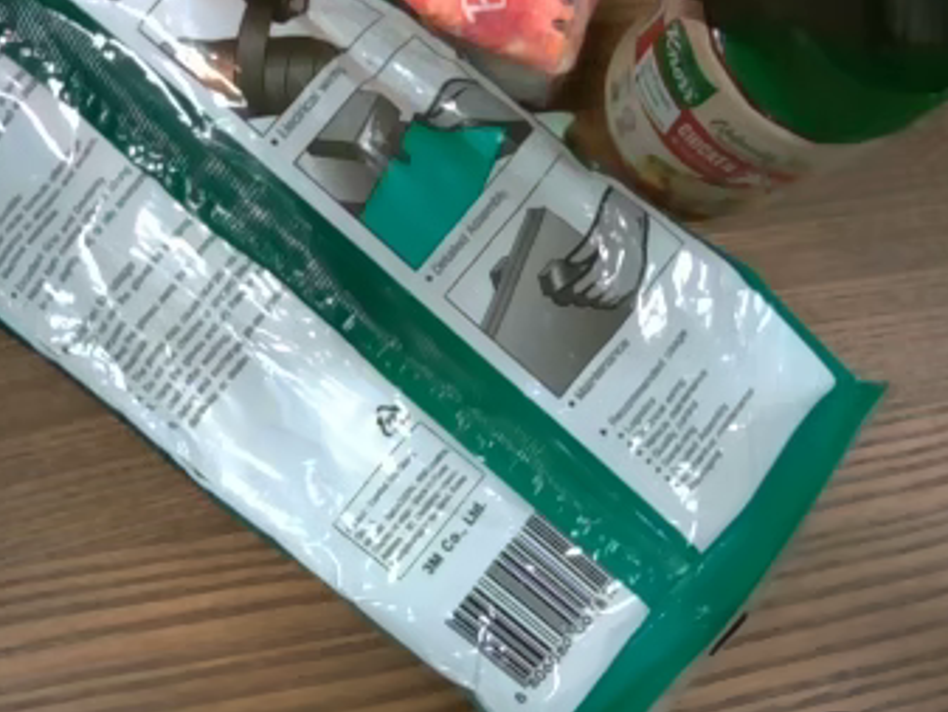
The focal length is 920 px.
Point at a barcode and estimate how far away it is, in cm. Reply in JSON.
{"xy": [538, 600], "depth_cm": 23.1}
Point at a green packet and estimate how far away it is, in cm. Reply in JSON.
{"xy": [507, 403], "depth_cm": 22.4}
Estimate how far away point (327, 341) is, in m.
0.219
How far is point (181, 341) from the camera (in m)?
0.220
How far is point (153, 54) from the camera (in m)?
0.211
